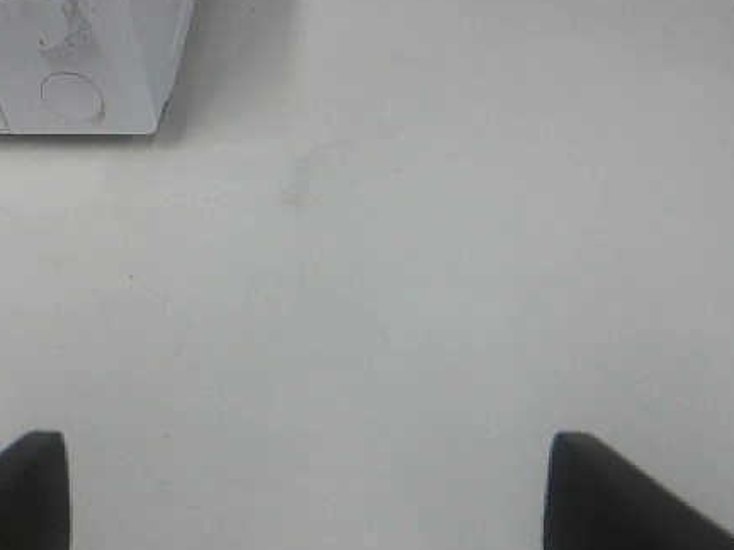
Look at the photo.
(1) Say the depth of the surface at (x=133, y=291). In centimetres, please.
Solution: I'd say 45.6 centimetres.
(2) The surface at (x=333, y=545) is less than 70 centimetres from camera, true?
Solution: yes
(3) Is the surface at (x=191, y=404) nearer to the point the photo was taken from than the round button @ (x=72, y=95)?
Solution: yes
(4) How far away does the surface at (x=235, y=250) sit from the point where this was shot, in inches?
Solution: About 18.8 inches from the camera.
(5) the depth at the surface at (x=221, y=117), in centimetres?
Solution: 55.3 centimetres.
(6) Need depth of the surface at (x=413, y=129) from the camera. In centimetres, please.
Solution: 54.7 centimetres or so.
